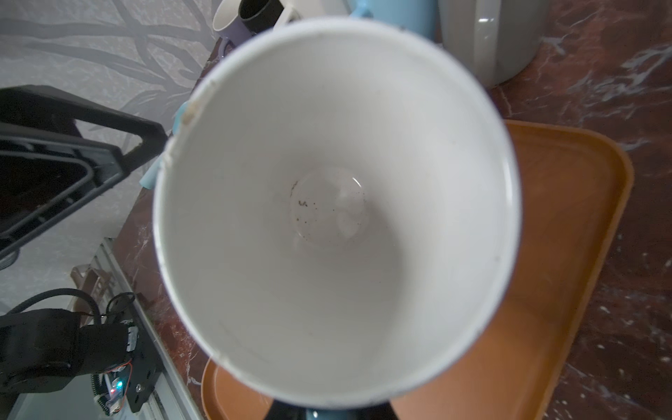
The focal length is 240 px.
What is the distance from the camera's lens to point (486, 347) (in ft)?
0.569

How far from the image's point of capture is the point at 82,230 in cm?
54.5

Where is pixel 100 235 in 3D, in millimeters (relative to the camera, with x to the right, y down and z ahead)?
(-549, 54, 572)

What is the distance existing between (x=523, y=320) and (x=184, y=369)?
393 millimetres

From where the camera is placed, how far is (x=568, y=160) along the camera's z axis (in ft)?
0.594

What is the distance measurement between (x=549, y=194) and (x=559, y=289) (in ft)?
0.215

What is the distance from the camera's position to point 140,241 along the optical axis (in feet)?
1.606

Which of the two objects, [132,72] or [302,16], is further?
[132,72]

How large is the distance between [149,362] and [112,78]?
0.541 metres

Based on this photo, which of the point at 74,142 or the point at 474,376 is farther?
the point at 474,376

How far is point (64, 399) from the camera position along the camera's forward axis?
45.1 cm

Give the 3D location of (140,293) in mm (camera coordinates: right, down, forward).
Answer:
(-342, 141, 434)

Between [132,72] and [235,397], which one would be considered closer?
[235,397]

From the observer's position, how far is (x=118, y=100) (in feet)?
1.726

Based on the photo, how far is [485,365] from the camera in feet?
0.561

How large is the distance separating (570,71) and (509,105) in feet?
0.153

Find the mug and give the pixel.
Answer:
[335, 210]

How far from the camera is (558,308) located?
0.160 m
